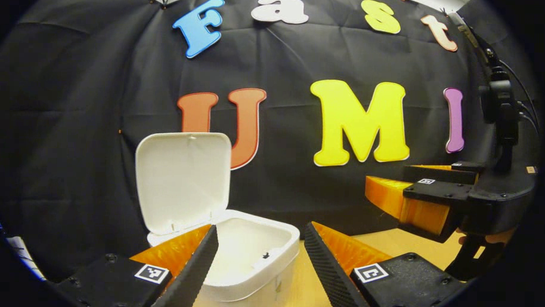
Q: For my depth test, please say which of the point at <273, 197> and the point at <155, 261> is the farther object.
A: the point at <273, 197>
Q: Guess how far the point at <288, 24> is from the lens. Roughly is fine. Say it as you would aloud.
A: fifty-five centimetres
Q: Between the point at <288, 24> and the point at <273, 197>, what's the distance? Roughly is fine. Say it as you would aloud.
A: seventy centimetres
Q: does the point at <249, 18> sit further than 90 centimetres away from the lens
Reply YES or NO.
A: NO
